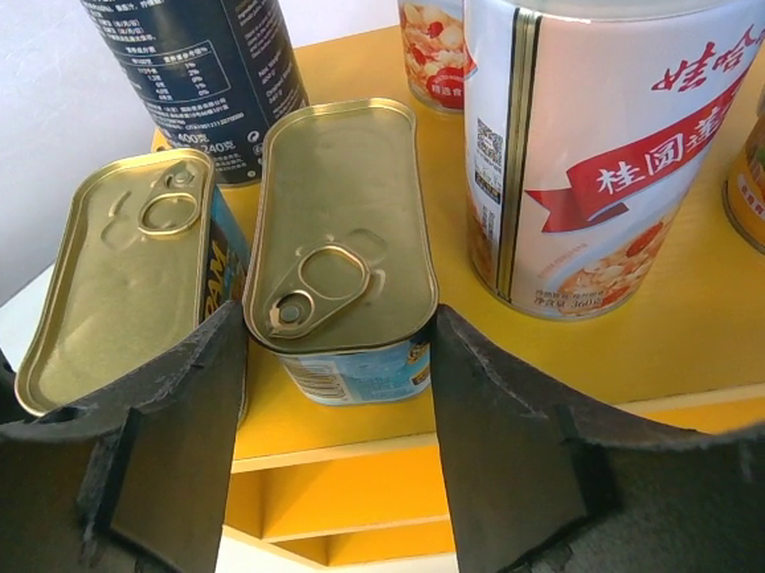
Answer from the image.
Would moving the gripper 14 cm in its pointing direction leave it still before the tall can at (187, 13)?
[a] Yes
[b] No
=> b
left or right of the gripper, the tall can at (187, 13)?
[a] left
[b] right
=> a
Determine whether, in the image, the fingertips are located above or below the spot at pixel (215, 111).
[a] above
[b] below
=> b
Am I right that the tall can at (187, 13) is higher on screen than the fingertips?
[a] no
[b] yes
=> b
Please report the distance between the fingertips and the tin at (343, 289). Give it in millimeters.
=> 7 mm
